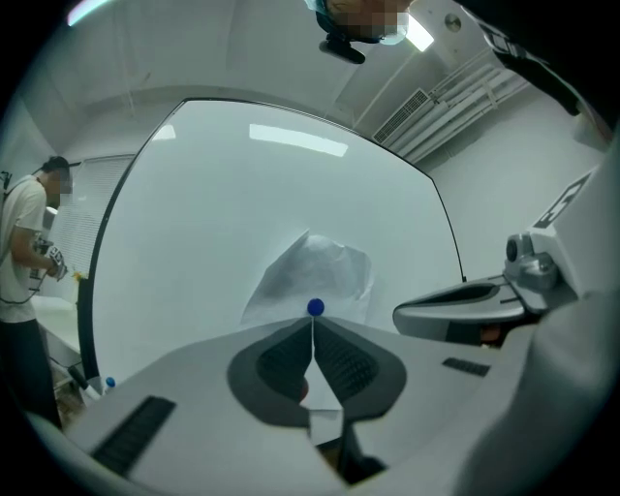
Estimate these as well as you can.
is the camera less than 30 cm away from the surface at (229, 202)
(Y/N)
Y

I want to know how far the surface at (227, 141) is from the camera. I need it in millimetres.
Around 265 mm

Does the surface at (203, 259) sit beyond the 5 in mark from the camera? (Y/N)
Y

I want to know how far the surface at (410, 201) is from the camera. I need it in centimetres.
Around 43.7 cm

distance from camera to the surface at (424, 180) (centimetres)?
Around 58.1 cm

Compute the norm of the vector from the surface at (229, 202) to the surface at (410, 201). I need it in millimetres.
Around 534 mm

